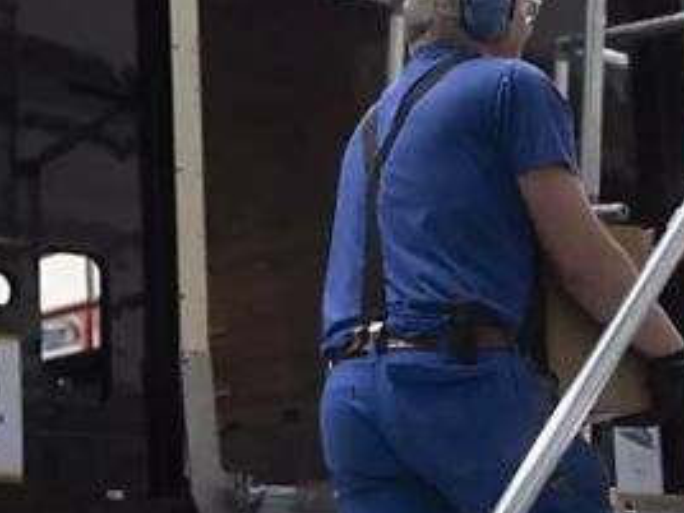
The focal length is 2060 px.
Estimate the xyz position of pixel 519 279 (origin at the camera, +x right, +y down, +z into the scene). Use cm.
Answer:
(31, 4, 369)

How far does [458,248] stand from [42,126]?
3.00ft

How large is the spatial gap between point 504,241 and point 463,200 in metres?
0.10

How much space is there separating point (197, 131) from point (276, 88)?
1590 mm

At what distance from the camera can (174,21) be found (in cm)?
428

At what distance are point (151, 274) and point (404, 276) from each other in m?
0.72

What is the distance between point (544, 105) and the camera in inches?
145

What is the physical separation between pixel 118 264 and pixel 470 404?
2.99 ft

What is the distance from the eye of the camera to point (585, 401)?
337 cm

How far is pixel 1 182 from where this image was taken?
3.94 m

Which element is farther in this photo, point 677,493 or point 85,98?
point 677,493

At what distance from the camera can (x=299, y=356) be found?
19.1ft

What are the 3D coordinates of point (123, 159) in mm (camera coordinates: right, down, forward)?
(-443, -197, 4188)

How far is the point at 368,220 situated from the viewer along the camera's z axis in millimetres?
3862

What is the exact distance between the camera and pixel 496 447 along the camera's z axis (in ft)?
11.7

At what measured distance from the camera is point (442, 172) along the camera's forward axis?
145 inches

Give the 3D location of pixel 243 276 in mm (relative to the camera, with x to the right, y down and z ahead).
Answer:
(-281, 59, 5922)

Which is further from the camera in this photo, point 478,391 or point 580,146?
point 580,146

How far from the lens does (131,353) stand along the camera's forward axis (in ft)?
13.6

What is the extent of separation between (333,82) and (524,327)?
7.04ft

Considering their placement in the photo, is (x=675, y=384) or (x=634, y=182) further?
(x=634, y=182)
